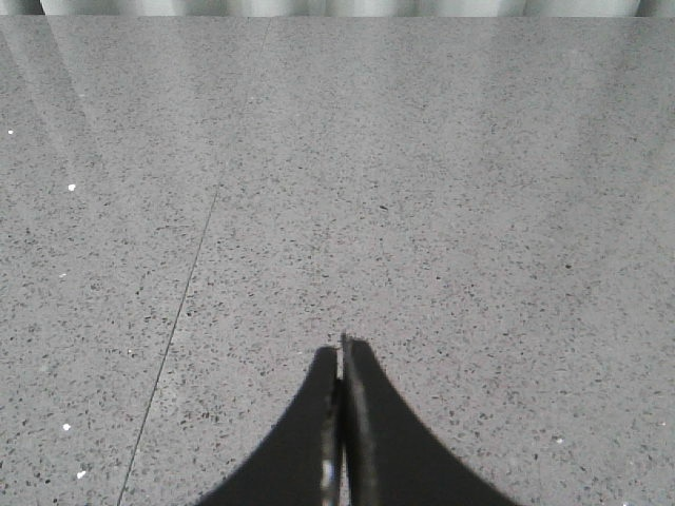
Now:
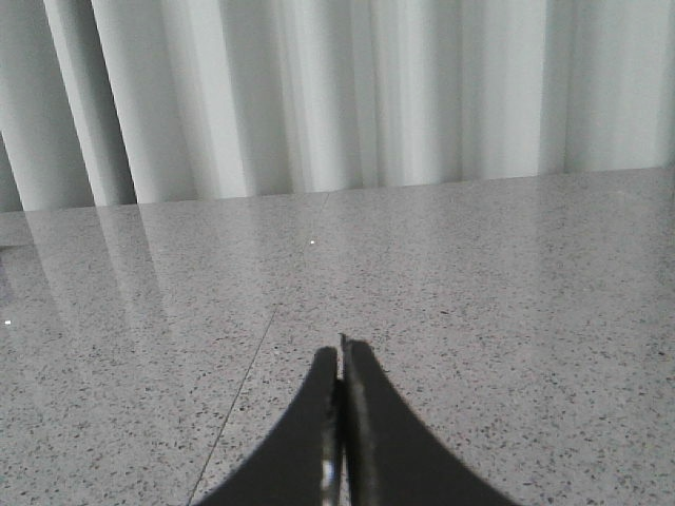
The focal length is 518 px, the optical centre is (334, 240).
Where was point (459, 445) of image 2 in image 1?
[383, 358]
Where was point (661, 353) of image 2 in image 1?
[568, 266]
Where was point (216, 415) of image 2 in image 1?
[165, 321]
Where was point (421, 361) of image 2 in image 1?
[357, 265]
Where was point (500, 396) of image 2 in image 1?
[423, 308]
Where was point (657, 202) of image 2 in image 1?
[605, 71]
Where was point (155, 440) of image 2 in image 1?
[108, 346]
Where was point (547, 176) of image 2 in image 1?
[506, 19]
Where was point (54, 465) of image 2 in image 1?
[13, 372]
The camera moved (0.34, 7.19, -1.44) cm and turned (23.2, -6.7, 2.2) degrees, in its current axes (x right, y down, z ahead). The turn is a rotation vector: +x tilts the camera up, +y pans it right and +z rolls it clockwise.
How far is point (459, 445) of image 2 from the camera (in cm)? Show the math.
In image 1: (383, 358)
Lens distortion: small
With the camera's turn undone = (383, 358) rotated by (-23.2, 6.7, -2.2) degrees = (473, 619)
Shift in y = 619 - 445 = 174 px
Pixels from centre = 619 - 240 = 379 px
Depth = (focal length * move down - pixels from centre * move ahead) / shift = (518 * 7.19 - 379 * (-1.44)) / 174 = (3724.42 - (-545.76)) / 174 = 4270.18 / 174 = 24.5 cm
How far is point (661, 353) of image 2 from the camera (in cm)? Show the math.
In image 1: (568, 266)
Lens distortion: small
With the camera's turn undone = (568, 266) rotated by (-23.2, 6.7, -2.2) degrees = (684, 491)
Shift in y = 491 - 353 = 138 px
Pixels from centre = 491 - 240 = 251 px
Depth = (focal length * move down - pixels from centre * move ahead) / shift = (518 * 7.19 - 251 * (-1.44)) / 138 = (3724.42 - (-361.44)) / 138 = 4085.86 / 138 = 29.6 cm
